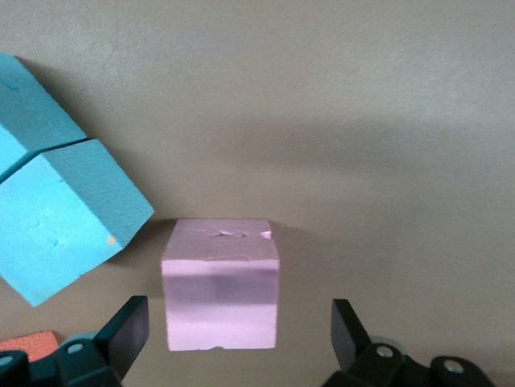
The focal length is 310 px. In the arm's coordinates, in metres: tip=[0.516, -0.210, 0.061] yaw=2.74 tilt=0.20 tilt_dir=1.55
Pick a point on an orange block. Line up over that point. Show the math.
Orange block: at (38, 346)
Going straight down, the gripper lands at: (240, 310)
Gap right in the picture ≈ -0.151 m
Gap up in the picture ≈ -0.062 m
Picture right, in the arm's axes = (cos(yaw), sin(yaw)) = (cos(2.74), sin(2.74)) = (-0.920, 0.391)
Picture up, in the arm's axes = (-sin(yaw), cos(yaw)) = (-0.391, -0.920)
Move = gap right * picture right + gap up * picture up = -0.151 * (-0.920, 0.391) + (-0.062) * (-0.391, -0.920) = (0.163, -0.002) m
New position = tip + move = (0.516, -0.210) + (0.163, -0.002) = (0.679, -0.212) m
Length of the move = sqrt(0.163^2 + (-0.002)^2) = 0.163 m
Lined up to begin with (within 0.02 m)? 0.163 >= 0.02, so no
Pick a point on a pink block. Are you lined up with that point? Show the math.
Pink block: at (220, 262)
Going straight down, the gripper lands at: (240, 310)
Gap right in the picture ≈ -0.009 m
Gap up in the picture ≈ 0.029 m
Picture right, in the arm's axes = (cos(yaw), sin(yaw)) = (cos(2.74), sin(2.74)) = (-0.920, 0.391)
Picture up, in the arm's axes = (-sin(yaw), cos(yaw)) = (-0.391, -0.920)
Move = gap right * picture right + gap up * picture up = -0.009 * (-0.920, 0.391) + 0.029 * (-0.391, -0.920) = (-0.003, -0.030) m
New position = tip + move = (0.516, -0.210) + (-0.003, -0.030) = (0.513, -0.240) m
Length of the move = sqrt((-0.003)^2 + (-0.030)^2) = 0.030 m
Lined up (within 0.02 m)? 0.030 >= 0.02, so no
